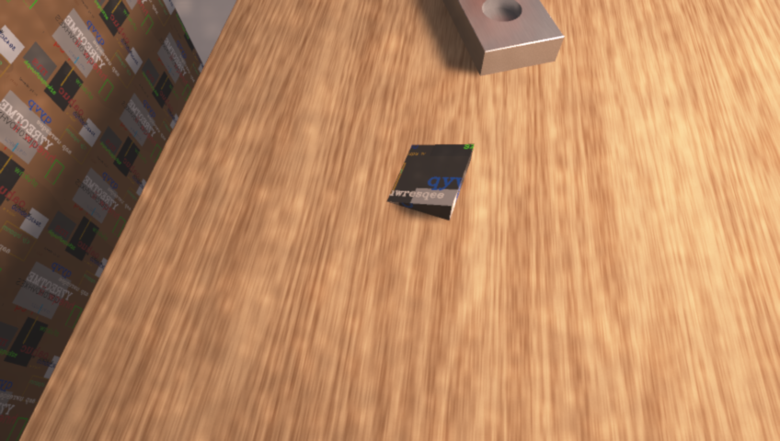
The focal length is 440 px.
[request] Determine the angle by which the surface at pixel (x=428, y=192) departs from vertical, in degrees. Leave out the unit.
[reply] 67
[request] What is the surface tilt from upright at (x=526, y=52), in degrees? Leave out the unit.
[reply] 0
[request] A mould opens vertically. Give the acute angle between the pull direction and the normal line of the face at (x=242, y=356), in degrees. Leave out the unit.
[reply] 0
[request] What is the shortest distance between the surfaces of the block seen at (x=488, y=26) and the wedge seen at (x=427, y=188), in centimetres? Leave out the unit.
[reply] 10.4
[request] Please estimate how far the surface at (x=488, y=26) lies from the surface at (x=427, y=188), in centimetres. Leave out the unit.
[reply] 18.9
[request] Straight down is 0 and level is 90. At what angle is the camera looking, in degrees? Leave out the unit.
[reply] 29
